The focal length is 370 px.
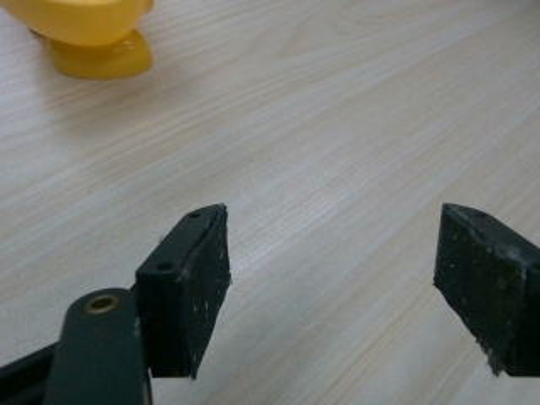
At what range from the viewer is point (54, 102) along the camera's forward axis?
199 millimetres

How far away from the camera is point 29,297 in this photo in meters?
0.145

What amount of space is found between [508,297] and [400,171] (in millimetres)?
145

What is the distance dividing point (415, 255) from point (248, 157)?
0.325 ft

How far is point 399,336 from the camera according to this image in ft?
0.500

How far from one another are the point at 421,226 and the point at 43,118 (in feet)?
0.652

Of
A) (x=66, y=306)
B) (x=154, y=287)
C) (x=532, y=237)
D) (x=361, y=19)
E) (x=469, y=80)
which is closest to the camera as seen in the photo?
(x=154, y=287)

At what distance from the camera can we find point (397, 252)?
0.574 ft

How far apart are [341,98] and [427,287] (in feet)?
0.422

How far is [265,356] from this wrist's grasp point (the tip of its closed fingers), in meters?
0.064

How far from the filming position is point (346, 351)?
5.78 inches

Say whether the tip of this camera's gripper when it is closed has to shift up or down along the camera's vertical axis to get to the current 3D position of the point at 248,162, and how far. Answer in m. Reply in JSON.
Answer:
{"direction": "up", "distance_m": 0.028}

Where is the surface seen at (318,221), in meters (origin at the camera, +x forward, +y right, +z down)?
(0.179, 0.024, 0.010)

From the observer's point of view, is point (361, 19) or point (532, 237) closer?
point (532, 237)

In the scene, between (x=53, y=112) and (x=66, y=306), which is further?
(x=53, y=112)

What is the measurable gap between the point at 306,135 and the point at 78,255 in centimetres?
12.7

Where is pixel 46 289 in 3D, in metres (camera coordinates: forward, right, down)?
(0.147, -0.085, 0.033)

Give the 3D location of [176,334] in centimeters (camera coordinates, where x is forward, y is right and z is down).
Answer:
(7.1, -1.7, 2.5)

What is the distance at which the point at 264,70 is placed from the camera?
0.775 ft

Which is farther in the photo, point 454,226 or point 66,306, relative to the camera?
point 66,306

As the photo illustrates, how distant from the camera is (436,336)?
15.4cm

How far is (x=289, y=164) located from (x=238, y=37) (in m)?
0.111

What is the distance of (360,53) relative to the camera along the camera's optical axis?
262 mm

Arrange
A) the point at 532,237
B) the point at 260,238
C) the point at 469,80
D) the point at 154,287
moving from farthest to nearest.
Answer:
1. the point at 469,80
2. the point at 532,237
3. the point at 260,238
4. the point at 154,287

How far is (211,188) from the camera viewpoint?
0.182m

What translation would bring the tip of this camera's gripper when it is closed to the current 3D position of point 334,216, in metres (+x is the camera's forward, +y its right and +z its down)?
(0.070, 0.013, 0.000)

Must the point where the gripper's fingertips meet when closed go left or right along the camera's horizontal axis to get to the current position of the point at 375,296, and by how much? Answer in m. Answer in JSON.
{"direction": "right", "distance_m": 0.027}
